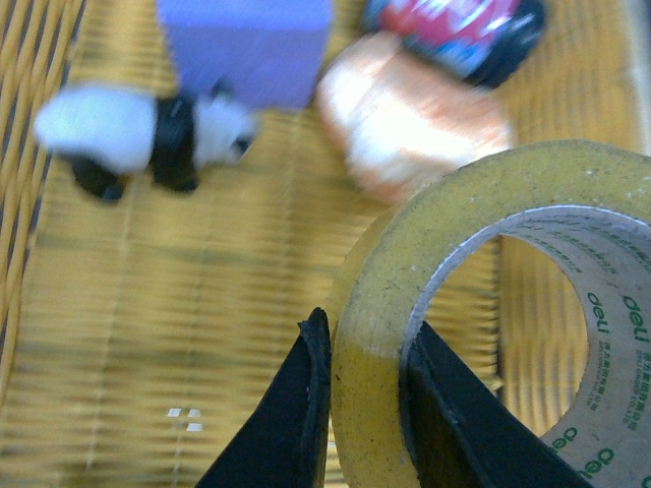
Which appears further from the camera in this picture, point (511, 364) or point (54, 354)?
point (511, 364)

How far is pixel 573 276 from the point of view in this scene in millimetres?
127

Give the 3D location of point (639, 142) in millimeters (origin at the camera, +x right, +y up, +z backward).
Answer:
(134, 46, -171)

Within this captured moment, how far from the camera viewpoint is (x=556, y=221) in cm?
9.8

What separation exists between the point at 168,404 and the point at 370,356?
0.388 feet

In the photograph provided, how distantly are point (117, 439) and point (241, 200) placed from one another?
111 mm

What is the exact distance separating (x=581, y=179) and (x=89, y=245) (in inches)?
6.91

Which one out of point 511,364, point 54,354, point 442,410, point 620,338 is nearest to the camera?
point 442,410

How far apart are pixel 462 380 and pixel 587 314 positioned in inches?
3.22

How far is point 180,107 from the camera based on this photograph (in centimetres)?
14.6

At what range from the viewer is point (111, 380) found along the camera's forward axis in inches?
6.37

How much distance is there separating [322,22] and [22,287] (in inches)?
6.06

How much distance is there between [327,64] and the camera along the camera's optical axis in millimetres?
178

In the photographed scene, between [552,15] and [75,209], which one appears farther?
[552,15]

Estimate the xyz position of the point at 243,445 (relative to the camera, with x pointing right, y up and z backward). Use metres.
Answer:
(-0.012, -0.029, -0.060)

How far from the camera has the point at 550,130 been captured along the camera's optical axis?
0.659 feet

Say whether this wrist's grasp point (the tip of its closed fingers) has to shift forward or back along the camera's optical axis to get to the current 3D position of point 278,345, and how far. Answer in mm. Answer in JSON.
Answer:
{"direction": "forward", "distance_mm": 79}

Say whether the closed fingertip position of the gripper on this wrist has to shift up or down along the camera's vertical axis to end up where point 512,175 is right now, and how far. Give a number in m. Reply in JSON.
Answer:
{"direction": "up", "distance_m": 0.035}

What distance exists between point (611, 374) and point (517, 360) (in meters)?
0.079

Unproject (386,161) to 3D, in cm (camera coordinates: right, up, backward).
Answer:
(2.4, 3.5, -16.0)

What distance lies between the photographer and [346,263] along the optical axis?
0.325 feet

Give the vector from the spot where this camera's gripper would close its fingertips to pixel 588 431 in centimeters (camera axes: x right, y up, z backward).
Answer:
(6.7, -3.5, -1.7)

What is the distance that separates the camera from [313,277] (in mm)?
190

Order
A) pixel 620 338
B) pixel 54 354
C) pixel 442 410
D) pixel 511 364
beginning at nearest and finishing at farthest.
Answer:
pixel 442 410 → pixel 620 338 → pixel 54 354 → pixel 511 364

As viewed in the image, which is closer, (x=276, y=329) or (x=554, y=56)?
(x=276, y=329)

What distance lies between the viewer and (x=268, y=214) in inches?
7.50

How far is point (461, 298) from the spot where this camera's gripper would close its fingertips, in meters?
0.119
